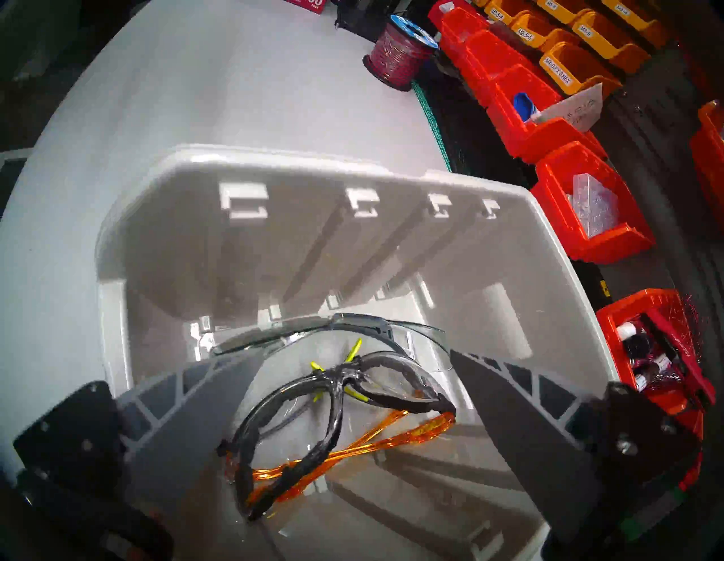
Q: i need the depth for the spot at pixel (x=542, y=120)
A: about 283 mm
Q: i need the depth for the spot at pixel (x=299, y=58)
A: about 344 mm
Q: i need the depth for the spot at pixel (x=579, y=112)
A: about 273 mm
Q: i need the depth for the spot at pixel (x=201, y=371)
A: about 80 mm
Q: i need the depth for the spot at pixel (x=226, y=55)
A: about 282 mm
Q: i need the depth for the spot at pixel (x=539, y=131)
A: about 259 mm
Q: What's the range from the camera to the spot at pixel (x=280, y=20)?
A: about 376 mm
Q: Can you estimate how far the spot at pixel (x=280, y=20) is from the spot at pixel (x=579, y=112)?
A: about 463 mm
